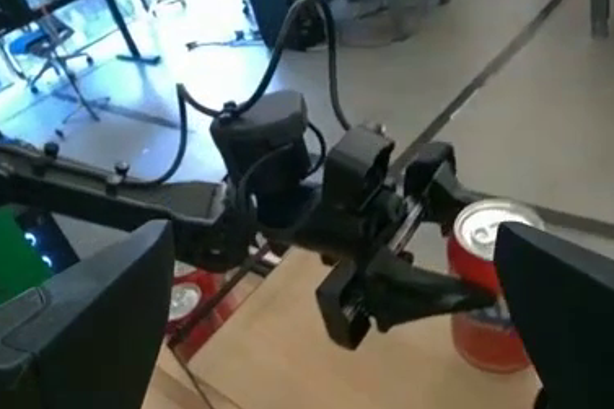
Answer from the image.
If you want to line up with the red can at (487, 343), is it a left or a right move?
Right.

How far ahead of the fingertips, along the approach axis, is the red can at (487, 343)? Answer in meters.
Approximately 0.212 m.

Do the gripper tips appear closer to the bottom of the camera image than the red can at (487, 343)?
No.

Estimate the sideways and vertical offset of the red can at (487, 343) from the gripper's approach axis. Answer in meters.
Right by 0.124 m, down by 0.199 m.

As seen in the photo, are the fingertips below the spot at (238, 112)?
Yes.

